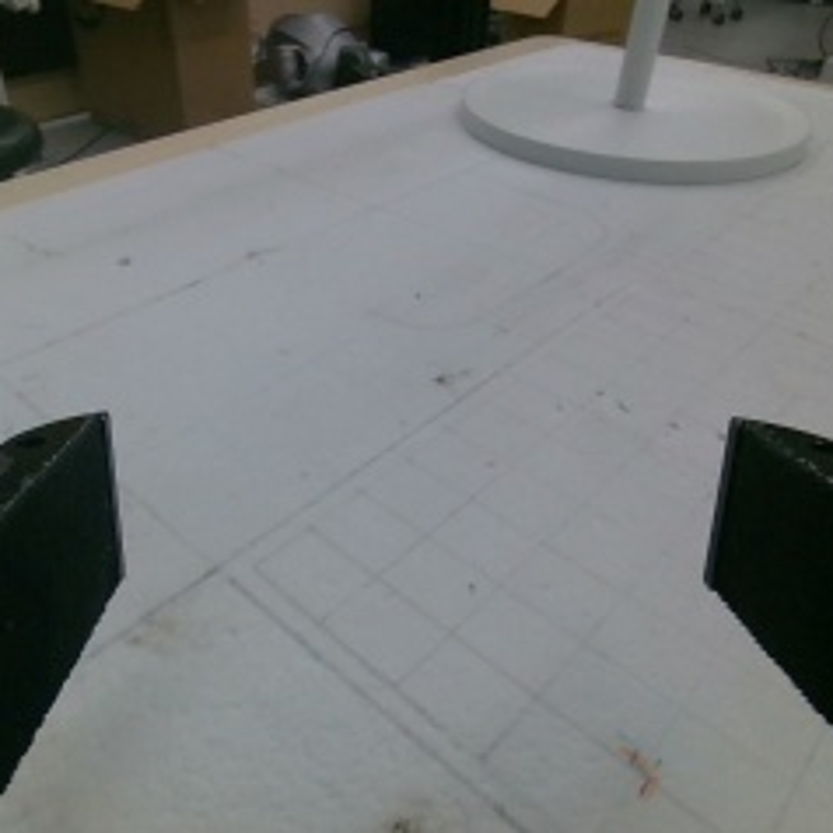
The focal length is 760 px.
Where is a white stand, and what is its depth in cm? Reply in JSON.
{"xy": [712, 134], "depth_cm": 43.0}
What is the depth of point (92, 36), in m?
2.231
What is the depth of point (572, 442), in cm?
23.1
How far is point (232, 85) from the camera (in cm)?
220.5
